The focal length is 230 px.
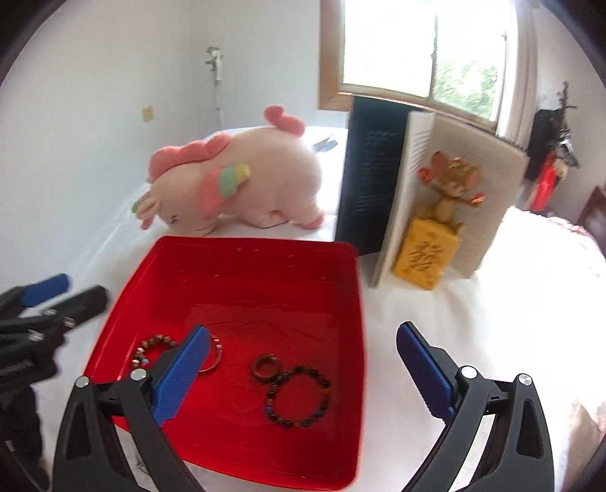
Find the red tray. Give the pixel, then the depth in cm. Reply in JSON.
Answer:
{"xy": [265, 242], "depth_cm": 25.7}

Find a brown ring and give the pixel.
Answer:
(266, 368)

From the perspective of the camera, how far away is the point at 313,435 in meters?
0.16

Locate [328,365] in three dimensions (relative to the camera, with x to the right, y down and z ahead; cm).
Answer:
(2.6, 10.8, 21.4)

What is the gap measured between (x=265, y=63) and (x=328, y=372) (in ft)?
5.60

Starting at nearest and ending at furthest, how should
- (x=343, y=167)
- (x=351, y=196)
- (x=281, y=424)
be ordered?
(x=281, y=424)
(x=343, y=167)
(x=351, y=196)

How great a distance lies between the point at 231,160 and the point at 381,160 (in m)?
0.19

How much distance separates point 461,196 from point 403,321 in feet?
0.53

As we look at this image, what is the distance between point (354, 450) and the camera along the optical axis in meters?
0.11

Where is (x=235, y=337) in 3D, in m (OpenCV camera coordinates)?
(-0.074, 0.087, 0.238)

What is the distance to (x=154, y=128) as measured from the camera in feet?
3.50

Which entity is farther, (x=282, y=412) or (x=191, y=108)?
(x=191, y=108)

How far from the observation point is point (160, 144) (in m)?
1.17

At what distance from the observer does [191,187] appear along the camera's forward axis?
0.28m

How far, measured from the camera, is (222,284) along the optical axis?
0.29 m

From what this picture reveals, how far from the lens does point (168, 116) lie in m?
1.14

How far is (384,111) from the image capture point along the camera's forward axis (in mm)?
187

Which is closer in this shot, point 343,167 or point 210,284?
point 343,167

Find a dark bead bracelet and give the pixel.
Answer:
(299, 397)

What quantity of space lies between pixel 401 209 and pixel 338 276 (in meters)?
0.11
